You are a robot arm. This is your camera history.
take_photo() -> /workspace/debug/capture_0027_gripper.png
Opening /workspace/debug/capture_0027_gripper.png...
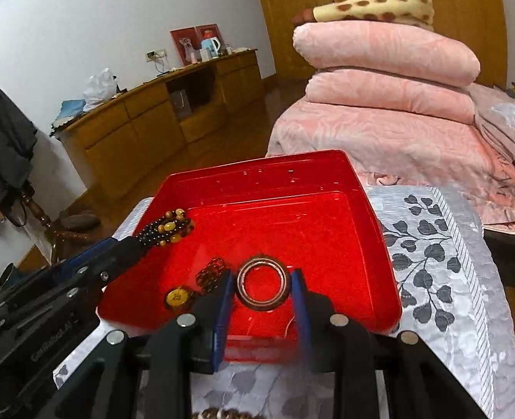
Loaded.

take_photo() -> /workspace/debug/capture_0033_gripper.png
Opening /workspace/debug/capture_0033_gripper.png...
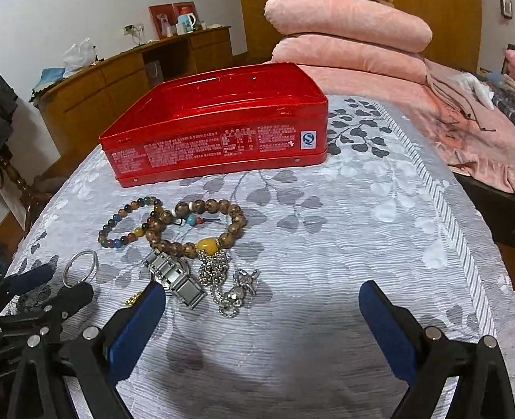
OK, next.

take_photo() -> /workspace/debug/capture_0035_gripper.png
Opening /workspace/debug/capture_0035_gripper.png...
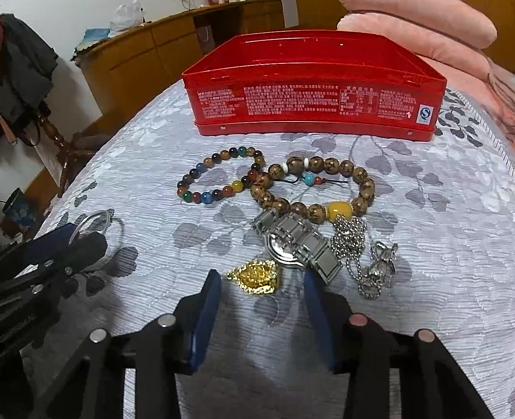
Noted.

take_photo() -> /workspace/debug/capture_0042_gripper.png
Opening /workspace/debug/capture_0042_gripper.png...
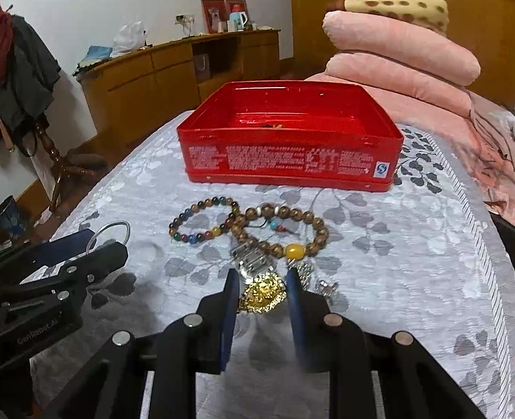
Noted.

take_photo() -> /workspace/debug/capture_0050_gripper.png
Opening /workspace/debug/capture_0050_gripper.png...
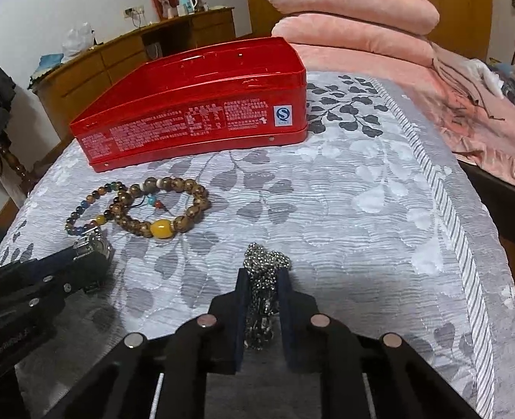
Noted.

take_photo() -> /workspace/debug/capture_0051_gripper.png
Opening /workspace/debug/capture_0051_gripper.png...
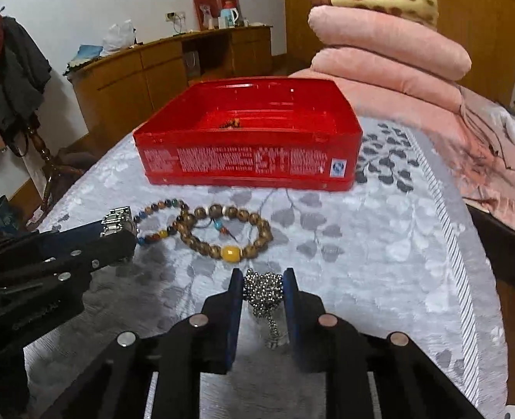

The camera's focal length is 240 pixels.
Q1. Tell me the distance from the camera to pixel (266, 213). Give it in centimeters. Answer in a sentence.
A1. The estimated depth of pixel (266, 213) from the camera is 22.7 cm.

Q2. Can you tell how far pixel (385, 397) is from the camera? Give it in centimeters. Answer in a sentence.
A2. In camera coordinates, pixel (385, 397) has a depth of 4.5 cm.

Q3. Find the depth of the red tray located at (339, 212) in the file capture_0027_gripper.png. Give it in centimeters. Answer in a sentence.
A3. In camera coordinates, the red tray located at (339, 212) in the file capture_0027_gripper.png has a depth of 29.3 cm.

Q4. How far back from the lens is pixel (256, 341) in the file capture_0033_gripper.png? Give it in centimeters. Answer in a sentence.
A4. Looking through the camera, pixel (256, 341) in the file capture_0033_gripper.png is about 12.5 cm away.

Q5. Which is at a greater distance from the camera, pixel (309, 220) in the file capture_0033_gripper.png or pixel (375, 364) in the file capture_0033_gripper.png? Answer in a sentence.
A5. Between pixel (309, 220) in the file capture_0033_gripper.png and pixel (375, 364) in the file capture_0033_gripper.png, the more distant from the lens is pixel (309, 220) in the file capture_0033_gripper.png.

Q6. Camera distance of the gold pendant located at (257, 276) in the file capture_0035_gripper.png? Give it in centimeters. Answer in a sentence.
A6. From the lens, the gold pendant located at (257, 276) in the file capture_0035_gripper.png is about 12.3 cm away.

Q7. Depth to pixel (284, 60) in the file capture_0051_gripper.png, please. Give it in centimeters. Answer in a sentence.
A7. The camera depth at pixel (284, 60) in the file capture_0051_gripper.png is 333.5 cm.

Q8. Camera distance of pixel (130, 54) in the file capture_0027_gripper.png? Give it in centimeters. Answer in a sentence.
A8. The depth of pixel (130, 54) in the file capture_0027_gripper.png is 152.7 cm.

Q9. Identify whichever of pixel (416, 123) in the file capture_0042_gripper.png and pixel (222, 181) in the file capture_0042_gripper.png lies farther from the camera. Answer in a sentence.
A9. Of the pair pixel (416, 123) in the file capture_0042_gripper.png and pixel (222, 181) in the file capture_0042_gripper.png, the one farther out is pixel (416, 123) in the file capture_0042_gripper.png.

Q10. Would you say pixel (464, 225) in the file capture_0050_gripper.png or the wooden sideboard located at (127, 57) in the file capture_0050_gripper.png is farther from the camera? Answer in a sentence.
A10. Of pixel (464, 225) in the file capture_0050_gripper.png and the wooden sideboard located at (127, 57) in the file capture_0050_gripper.png, the one with the larger depth is the wooden sideboard located at (127, 57) in the file capture_0050_gripper.png.

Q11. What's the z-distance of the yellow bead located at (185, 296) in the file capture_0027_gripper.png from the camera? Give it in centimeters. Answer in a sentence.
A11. The distance from the camera to the yellow bead located at (185, 296) in the file capture_0027_gripper.png is 23.0 cm.

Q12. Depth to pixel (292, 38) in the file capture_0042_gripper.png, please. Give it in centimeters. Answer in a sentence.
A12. The range from the camera to pixel (292, 38) in the file capture_0042_gripper.png is 320.1 cm.

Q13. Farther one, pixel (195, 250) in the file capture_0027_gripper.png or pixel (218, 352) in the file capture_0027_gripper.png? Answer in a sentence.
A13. Comparing how far pixel (195, 250) in the file capture_0027_gripper.png and pixel (218, 352) in the file capture_0027_gripper.png are from the camera, the farther is pixel (195, 250) in the file capture_0027_gripper.png.

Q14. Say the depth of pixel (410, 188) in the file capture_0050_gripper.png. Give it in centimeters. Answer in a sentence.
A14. From the lens, pixel (410, 188) in the file capture_0050_gripper.png is about 15.9 cm away.

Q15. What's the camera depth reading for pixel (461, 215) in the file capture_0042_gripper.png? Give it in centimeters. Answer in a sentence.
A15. Relative to the camera, pixel (461, 215) in the file capture_0042_gripper.png sits at a depth of 20.6 cm.

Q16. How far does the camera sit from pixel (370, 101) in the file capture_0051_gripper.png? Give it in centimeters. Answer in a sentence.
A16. The camera's distance to pixel (370, 101) in the file capture_0051_gripper.png comes out to 63.9 cm.

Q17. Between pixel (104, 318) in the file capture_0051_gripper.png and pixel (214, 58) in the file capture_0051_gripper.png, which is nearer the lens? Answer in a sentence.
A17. Between pixel (214, 58) in the file capture_0051_gripper.png and pixel (104, 318) in the file capture_0051_gripper.png, the one that comes first in depth is pixel (104, 318) in the file capture_0051_gripper.png.

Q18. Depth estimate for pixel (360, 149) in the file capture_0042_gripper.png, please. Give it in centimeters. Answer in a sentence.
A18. The distance from the camera to pixel (360, 149) in the file capture_0042_gripper.png is 21.5 cm.

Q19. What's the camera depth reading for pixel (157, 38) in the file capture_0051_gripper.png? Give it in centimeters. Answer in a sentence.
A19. From the lens, pixel (157, 38) in the file capture_0051_gripper.png is about 160.0 cm away.

